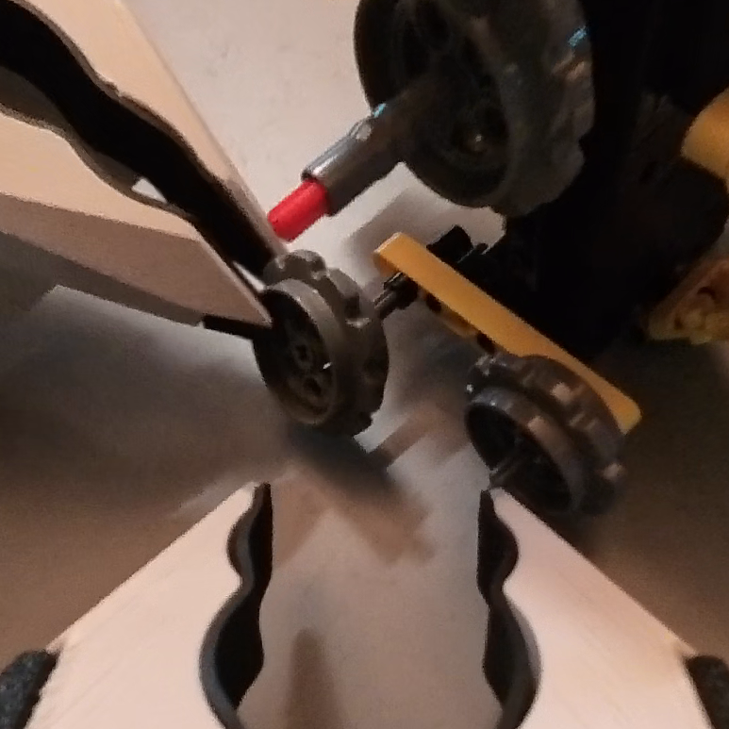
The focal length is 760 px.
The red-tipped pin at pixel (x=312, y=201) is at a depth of 11.0 cm.
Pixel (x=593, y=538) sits 16.4 cm from the camera.
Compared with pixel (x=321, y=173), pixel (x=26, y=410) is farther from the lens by 9.7 cm.
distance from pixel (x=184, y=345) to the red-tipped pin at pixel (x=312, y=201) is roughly 11.0 cm
